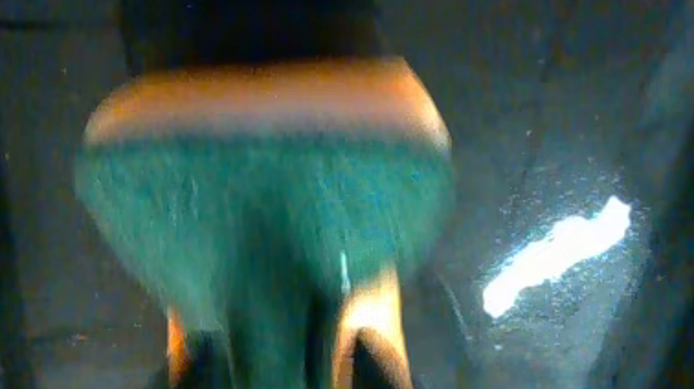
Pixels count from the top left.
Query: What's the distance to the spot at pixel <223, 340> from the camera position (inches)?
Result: 3.4 in
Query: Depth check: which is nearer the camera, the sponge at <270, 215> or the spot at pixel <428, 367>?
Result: the sponge at <270, 215>
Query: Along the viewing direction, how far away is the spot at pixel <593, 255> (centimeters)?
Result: 15.9 cm
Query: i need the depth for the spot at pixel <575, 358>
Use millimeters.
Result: 179 mm
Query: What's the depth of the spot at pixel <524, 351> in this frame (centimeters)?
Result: 17.5 cm
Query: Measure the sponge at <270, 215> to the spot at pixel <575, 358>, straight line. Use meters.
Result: 0.128 m
